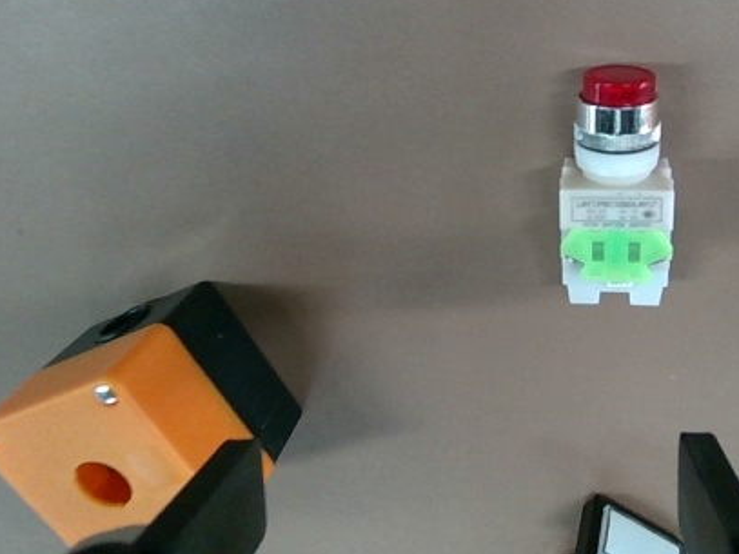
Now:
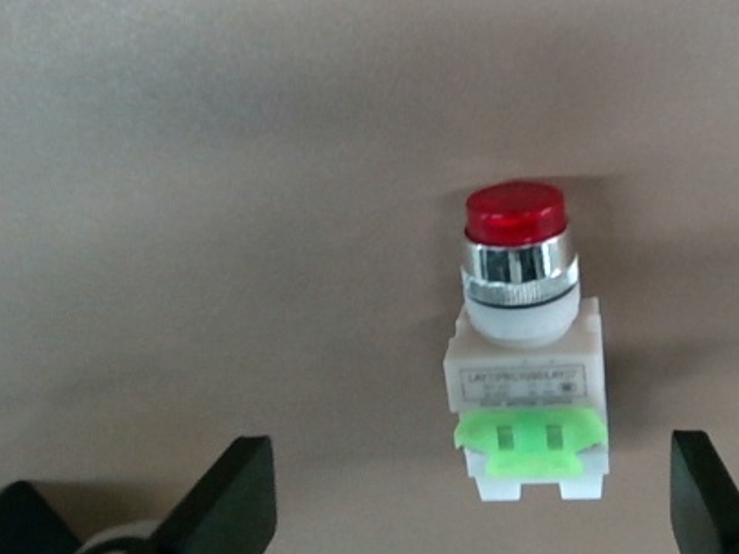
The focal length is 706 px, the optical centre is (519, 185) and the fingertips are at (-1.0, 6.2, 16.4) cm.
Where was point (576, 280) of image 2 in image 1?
[658, 139]
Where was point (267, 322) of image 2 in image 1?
[412, 164]
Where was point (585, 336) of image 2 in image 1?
[662, 181]
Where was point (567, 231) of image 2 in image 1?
[655, 102]
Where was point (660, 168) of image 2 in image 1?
[725, 60]
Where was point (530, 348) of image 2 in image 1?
[622, 185]
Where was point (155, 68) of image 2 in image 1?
out of view
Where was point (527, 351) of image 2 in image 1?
[620, 187]
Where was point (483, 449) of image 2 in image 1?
[581, 259]
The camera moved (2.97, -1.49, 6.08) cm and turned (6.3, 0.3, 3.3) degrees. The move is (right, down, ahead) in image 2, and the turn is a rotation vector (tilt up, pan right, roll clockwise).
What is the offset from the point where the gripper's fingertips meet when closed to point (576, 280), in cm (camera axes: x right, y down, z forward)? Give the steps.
Same point in image 1: (658, 139)
Lens distortion: small
Corrected for the turn = (658, 139) rotated by (-6.3, -0.3, -3.3) degrees = (653, 209)
Parallax in x = 653 - 576 = 77 px
Pixels from centre = 653 - 519 = 134 px
Depth = (focal length * move right - pixels from centre * move ahead) / parallax = (706 * 2.97 - 134 * 6.08) / 77 = (2096.82 - 814.72) / 77 = 1282.1 / 77 = 16.7 cm
Right of the camera = (x - centre x) * depth / focal length = (576 - 519) * 16.7 / 706 = 1.3 cm
Down from the camera = (y - centre y) * depth / focal length = (280 - 185) * 16.7 / 706 = 2.2 cm
From the fingertips = (right, down, depth) - fingertips = (1.3, 2.2, 16.7) - (-1.0, 6.2, 16.4) = (2.3, -4.0, 0.3) cm
Between the fingers? no
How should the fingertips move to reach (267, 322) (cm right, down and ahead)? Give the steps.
Same point in image 1: (412, 164)
Lens distortion: small
Corrected for the turn = (412, 164) rotated by (-6.3, -0.3, -3.3) degrees = (409, 248)
Parallax in x = 409 - 267 = 142 px
Pixels from centre = 409 - 519 = -110 px
Depth = (focal length * move right - pixels from centre * move ahead) / parallax = (706 * 2.97 - (-110) * 6.08) / 142 = (2096.82 - (-668.8)) / 142 = 2765.62 / 142 = 19.5 cm
Right of the camera = (x - centre x) * depth / focal length = (267 - 519) * 19.5 / 706 = -7.0 cm
Down from the camera = (y - centre y) * depth / focal length = (322 - 185) * 19.5 / 706 = 3.8 cm
From the fingertips = (right, down, depth) - fingertips = (-7.0, 3.8, 19.5) - (-1.0, 6.2, 16.4) = (-6.0, -2.4, 3.1) cm
Between the fingers? no
